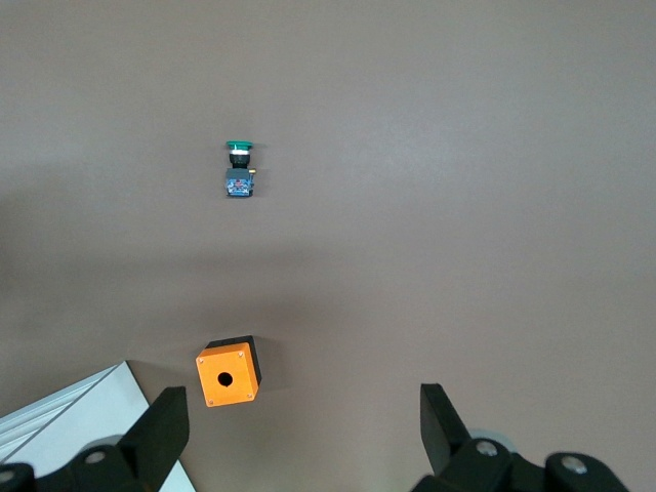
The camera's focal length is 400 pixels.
Prompt: Let me know the depth of the spot at <431, 414>. Use millimetres. Digits only.
Response: 133

Prompt: Let me know the depth of the spot at <4, 203>. Use millimetres. Digits only.
Response: 606

Prompt: Let me know the depth of the spot at <268, 455>. Use millimetres. Digits only.
Response: 663

